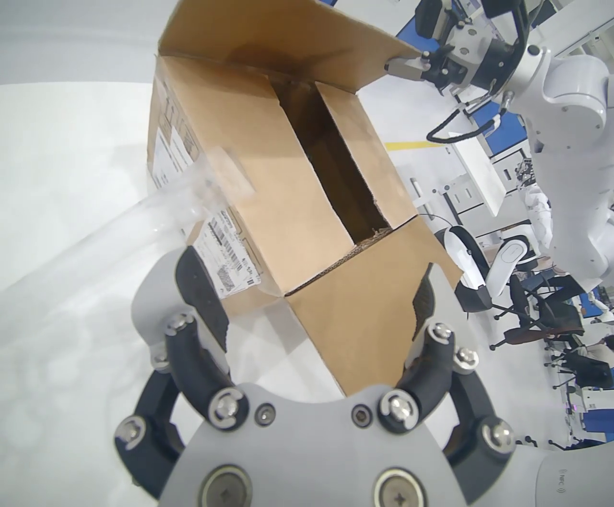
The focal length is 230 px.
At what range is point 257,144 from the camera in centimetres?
22.0

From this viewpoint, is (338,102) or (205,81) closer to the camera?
(205,81)

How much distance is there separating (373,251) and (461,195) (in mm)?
3061

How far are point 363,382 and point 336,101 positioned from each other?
34.7cm

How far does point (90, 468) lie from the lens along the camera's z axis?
19.0 centimetres

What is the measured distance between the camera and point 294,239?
0.211 meters

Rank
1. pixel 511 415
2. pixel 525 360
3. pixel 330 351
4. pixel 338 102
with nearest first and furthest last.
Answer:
pixel 330 351 < pixel 338 102 < pixel 511 415 < pixel 525 360

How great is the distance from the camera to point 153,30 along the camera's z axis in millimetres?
1074

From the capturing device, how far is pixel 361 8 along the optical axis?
2.486m

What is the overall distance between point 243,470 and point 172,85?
0.253 m

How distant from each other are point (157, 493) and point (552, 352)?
5.590 metres

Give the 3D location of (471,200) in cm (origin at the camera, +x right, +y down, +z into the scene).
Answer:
(185.8, -61.9, 264.9)

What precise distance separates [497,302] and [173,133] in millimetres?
3257

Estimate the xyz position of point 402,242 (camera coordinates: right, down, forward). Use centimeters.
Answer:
(11.8, -1.5, 30.4)

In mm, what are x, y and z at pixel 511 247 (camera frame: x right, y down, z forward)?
(1418, -39, 1588)

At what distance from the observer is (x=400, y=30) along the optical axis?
9.987ft

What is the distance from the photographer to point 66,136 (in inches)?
10.03

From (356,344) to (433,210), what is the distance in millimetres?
2654

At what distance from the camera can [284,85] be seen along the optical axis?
0.908ft

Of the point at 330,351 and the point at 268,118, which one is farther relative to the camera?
the point at 268,118

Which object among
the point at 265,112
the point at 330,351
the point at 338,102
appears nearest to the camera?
the point at 330,351

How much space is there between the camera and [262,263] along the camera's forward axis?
18.6 cm

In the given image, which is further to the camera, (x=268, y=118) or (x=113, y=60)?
(x=113, y=60)
